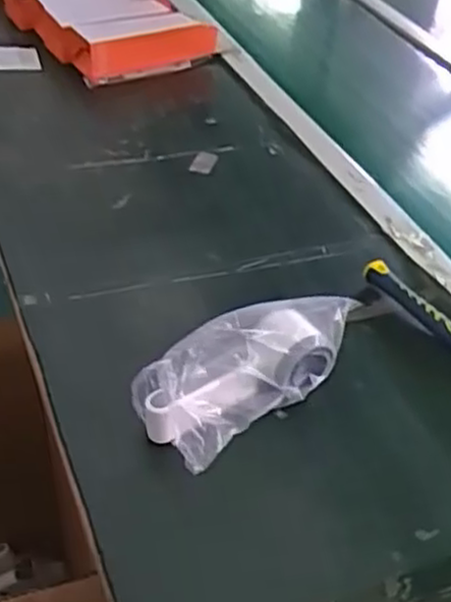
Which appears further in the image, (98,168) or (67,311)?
(98,168)

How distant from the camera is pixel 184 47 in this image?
111.6 centimetres

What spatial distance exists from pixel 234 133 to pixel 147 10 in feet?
1.013

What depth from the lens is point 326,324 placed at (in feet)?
2.049

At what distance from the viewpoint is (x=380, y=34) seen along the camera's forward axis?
56.67 inches

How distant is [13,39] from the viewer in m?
1.169

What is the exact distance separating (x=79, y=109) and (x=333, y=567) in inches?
29.58

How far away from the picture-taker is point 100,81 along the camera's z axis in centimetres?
111.7

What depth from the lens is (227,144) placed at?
100.6 centimetres

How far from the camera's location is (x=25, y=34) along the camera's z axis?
116.6 cm

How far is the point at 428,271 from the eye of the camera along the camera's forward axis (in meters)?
0.812

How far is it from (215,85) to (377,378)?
0.608 meters

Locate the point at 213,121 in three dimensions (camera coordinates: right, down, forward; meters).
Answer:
(-0.016, -0.237, 1.034)

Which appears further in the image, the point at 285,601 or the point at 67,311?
the point at 67,311

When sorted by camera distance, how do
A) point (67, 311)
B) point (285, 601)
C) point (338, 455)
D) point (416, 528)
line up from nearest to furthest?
point (285, 601) → point (416, 528) → point (338, 455) → point (67, 311)

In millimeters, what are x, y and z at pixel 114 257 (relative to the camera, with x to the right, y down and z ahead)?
(-115, -45, 797)

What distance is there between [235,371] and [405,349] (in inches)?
7.59

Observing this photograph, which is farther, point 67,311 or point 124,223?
point 124,223

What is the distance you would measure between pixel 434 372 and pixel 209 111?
1.804 ft

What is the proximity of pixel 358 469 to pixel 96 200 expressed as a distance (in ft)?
1.448

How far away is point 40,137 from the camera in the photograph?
97.0 centimetres

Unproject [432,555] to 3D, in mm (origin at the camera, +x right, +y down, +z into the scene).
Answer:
(149, 183, 528)

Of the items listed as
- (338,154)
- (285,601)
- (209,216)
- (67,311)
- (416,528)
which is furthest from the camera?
(338,154)
